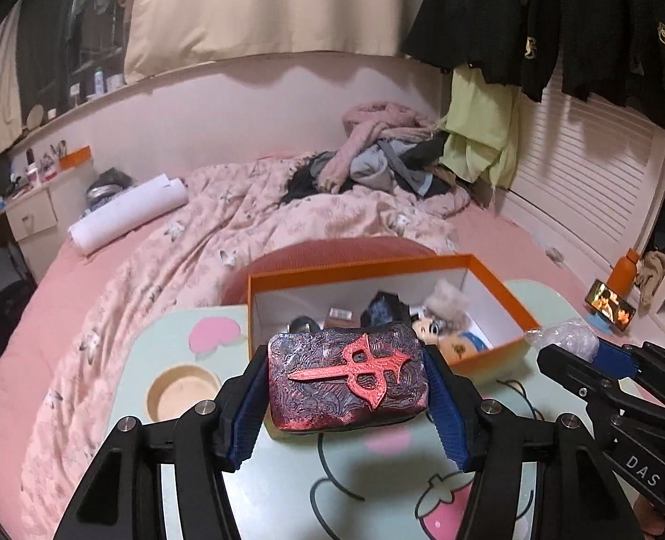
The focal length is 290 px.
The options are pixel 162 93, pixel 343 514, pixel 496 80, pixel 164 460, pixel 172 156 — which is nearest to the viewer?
pixel 164 460

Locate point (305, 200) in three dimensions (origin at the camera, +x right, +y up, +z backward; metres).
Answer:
(-0.066, 0.165, -0.669)

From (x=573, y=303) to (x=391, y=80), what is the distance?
123.3 cm

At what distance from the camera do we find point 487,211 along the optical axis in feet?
3.33

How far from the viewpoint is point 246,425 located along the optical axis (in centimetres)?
7.2

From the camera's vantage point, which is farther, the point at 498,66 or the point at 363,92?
the point at 363,92

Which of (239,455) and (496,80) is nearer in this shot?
(239,455)

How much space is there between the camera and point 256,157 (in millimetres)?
1263

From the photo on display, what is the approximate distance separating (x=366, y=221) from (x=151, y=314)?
51.6cm

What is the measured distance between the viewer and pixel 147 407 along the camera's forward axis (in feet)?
0.65

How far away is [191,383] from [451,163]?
1.13 meters

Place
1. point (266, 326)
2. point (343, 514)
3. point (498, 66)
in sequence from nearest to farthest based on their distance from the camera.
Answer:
point (343, 514) < point (266, 326) < point (498, 66)

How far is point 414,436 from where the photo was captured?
19.4cm

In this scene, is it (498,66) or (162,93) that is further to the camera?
(162,93)

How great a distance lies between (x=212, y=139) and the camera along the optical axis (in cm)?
116.2

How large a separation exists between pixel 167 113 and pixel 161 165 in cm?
25.8

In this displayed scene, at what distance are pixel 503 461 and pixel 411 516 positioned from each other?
15.8 cm

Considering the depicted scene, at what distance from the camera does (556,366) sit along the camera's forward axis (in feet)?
0.37

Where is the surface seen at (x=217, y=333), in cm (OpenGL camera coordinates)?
(-12.2, -6.6, -28.2)

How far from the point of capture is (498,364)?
20.5cm

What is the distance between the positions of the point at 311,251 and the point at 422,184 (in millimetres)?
684

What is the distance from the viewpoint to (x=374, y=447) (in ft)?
0.62

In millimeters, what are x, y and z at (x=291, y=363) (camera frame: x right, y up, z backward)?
(-15, -32, -96)
